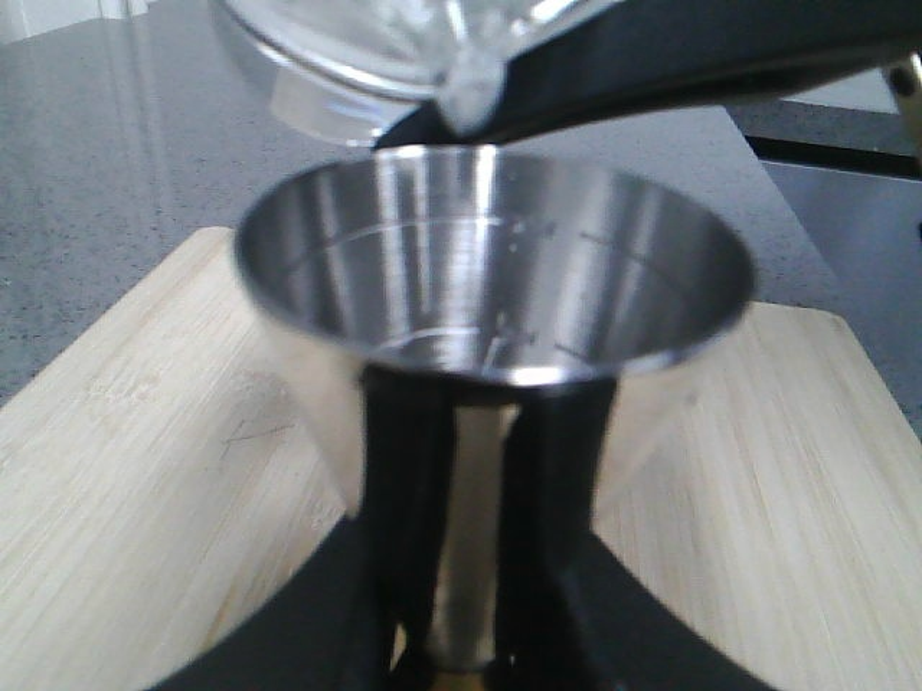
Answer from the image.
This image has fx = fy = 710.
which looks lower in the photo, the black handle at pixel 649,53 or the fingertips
the fingertips
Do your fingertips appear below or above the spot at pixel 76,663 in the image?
above
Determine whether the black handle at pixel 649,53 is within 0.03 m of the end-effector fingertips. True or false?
false
